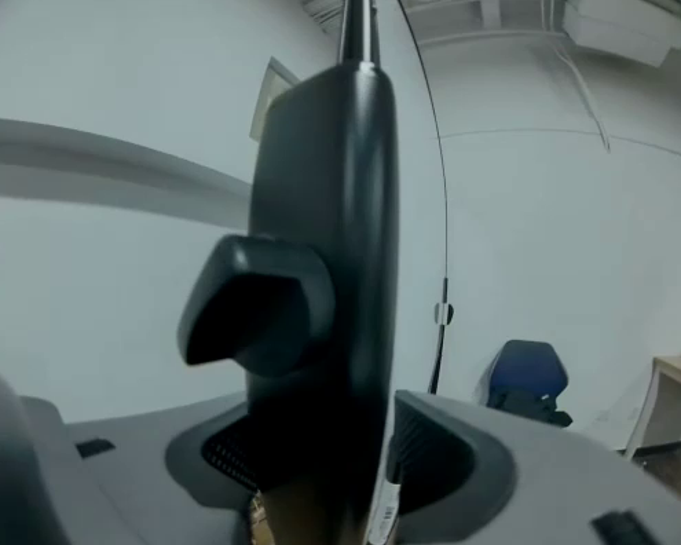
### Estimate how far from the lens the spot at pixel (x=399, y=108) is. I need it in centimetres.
around 137.3cm

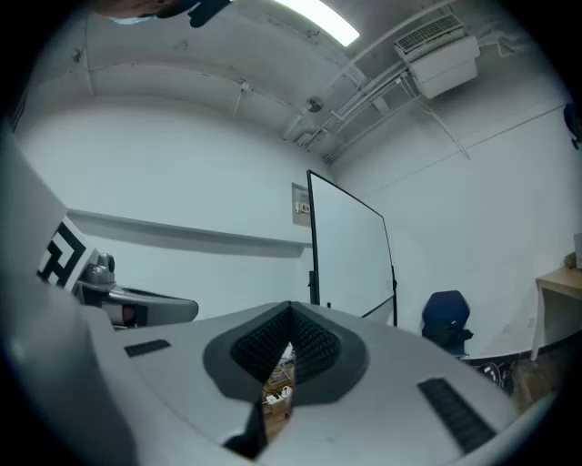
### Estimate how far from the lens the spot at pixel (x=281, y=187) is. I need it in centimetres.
around 153.3cm

